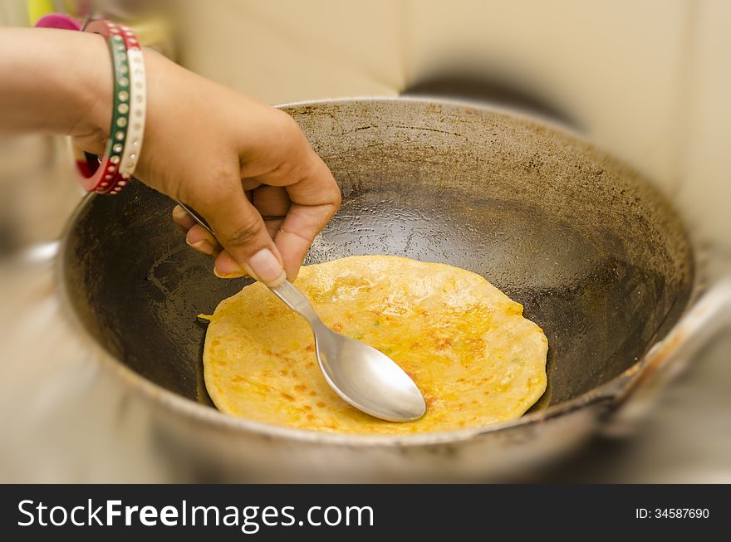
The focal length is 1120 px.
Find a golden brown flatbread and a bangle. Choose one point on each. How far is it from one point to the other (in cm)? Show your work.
Golden brown flatbread: pixel (390, 320), depth ≈ 56.7 cm
Bangle: pixel (122, 112), depth ≈ 44.0 cm
Offset across the image ≈ 13.9 cm
Depth offset = 56.7 - 44.0 = 12.7 cm
Total distance = sqrt(offset across the image^2 + depth offset^2) = sqrt(13.9^2 + 12.7^2) = 18.8 cm
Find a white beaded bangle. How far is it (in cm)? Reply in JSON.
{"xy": [134, 109], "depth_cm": 44.0}
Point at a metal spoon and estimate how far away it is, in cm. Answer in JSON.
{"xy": [352, 363], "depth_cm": 51.3}
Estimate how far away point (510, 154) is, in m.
0.594
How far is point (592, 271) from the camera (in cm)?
55.7
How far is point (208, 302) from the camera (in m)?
0.573
